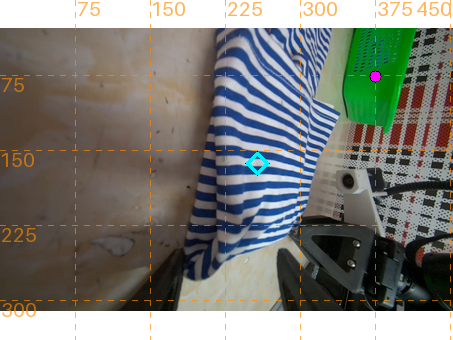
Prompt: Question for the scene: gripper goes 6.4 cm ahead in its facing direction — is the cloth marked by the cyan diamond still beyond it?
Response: no

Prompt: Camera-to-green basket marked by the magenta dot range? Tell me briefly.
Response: About 32.7 cm.

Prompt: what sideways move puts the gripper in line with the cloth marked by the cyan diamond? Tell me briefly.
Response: Probably 1.8 cm to the right.

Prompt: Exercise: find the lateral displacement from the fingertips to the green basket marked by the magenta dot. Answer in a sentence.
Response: It's 30.6 cm to the right.

